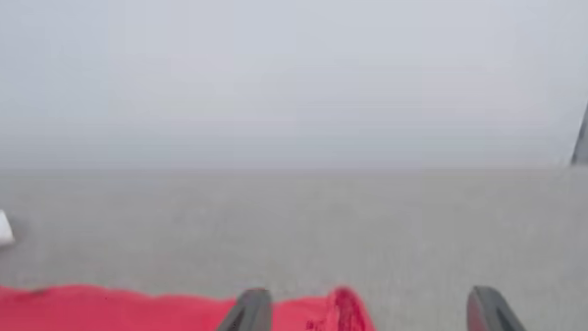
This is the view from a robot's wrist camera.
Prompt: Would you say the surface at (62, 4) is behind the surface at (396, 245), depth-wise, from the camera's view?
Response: Yes

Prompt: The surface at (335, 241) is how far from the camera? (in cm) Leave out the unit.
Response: 33.0

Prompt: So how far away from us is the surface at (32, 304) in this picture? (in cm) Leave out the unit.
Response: 31.7

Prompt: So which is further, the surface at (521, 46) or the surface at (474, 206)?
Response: surface at (521, 46)

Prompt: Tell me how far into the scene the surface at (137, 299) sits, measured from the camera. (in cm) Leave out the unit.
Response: 30.3

